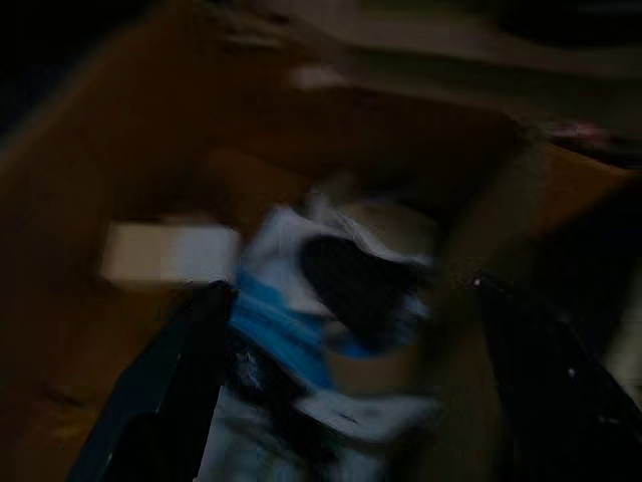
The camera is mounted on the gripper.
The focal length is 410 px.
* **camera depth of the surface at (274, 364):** 29cm.
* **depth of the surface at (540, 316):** 9cm.
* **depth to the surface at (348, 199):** 39cm.
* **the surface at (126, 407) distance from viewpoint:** 7cm.
